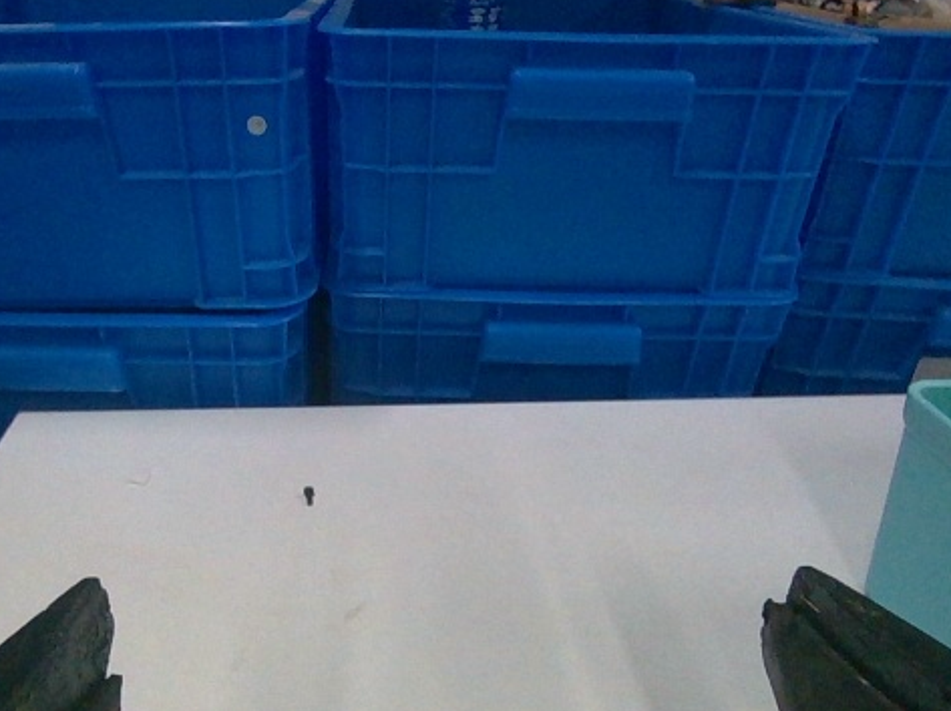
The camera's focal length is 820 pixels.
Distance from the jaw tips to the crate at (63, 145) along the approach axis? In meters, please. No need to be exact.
approx. 0.37 m
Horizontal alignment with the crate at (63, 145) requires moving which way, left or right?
left
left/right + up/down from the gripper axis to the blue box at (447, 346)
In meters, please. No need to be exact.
right 0.04 m and down 0.17 m
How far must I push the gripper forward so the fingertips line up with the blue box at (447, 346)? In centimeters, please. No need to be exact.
approx. 41 cm
